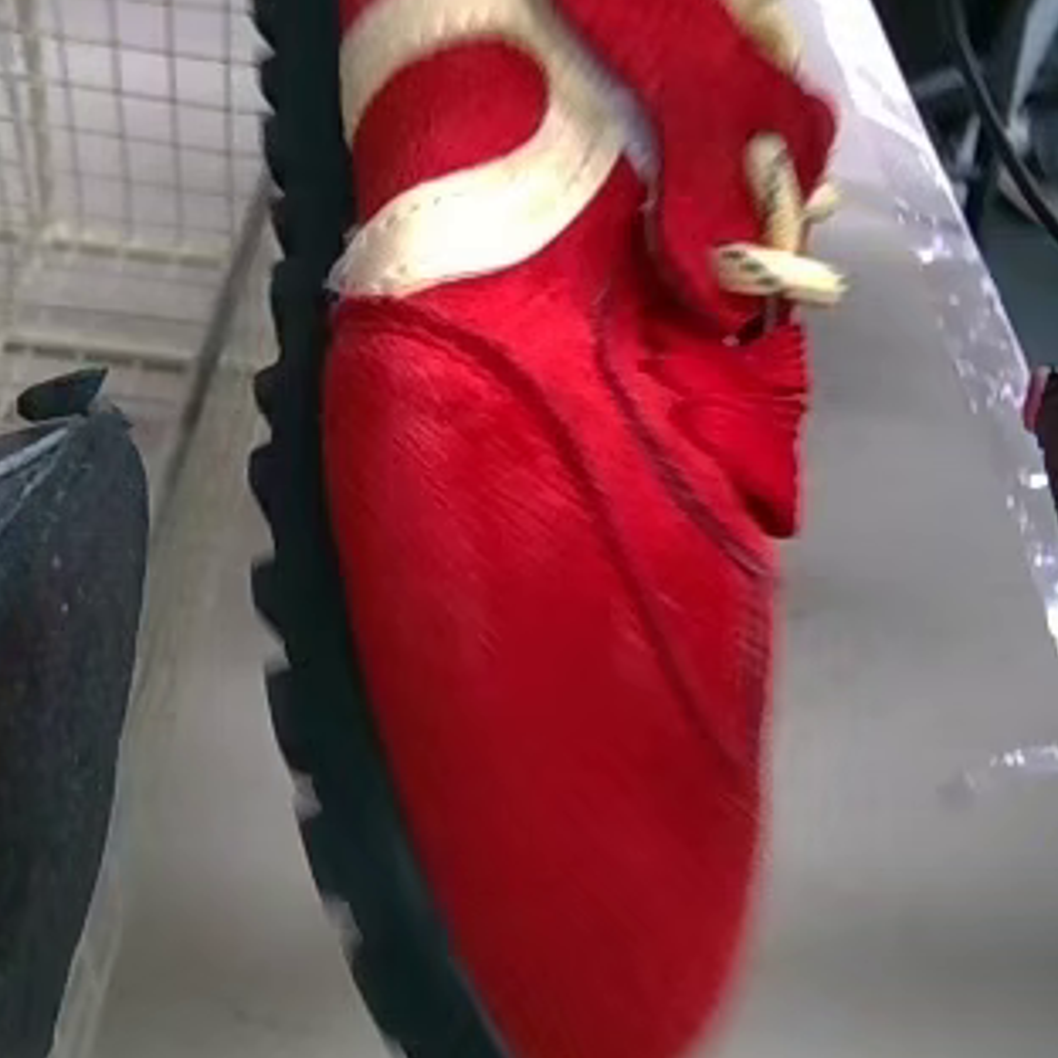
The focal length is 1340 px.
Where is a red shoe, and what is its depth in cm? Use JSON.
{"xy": [520, 581], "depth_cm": 11.5}
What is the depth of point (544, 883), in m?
0.108
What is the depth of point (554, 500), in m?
0.119
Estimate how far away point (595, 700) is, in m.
0.113
